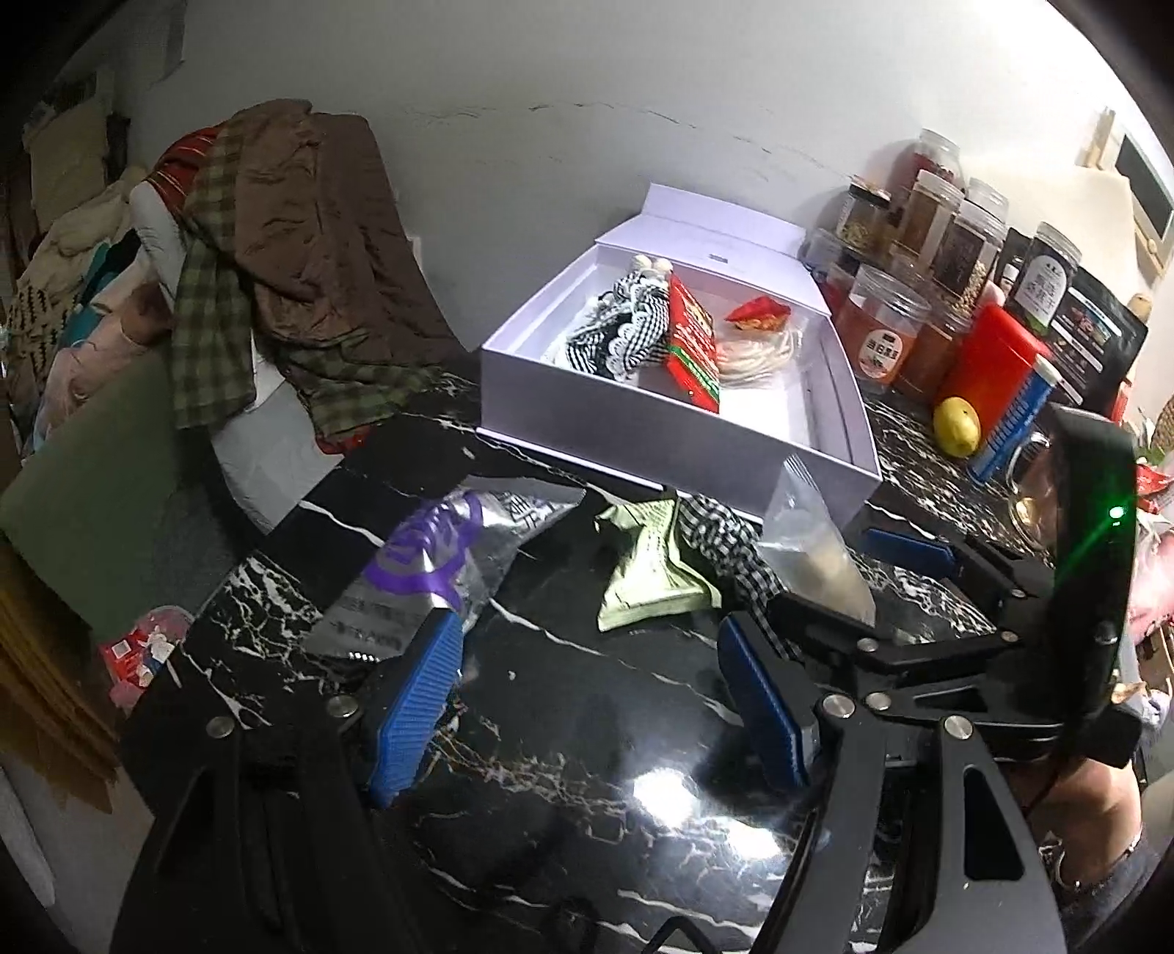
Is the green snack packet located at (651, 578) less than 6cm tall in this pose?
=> yep
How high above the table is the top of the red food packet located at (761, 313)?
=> Its top is 6.6cm up.
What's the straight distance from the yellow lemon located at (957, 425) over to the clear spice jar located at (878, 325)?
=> I'd say 12.0cm.
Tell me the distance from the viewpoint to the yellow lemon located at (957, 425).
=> Estimated at 31.0cm.
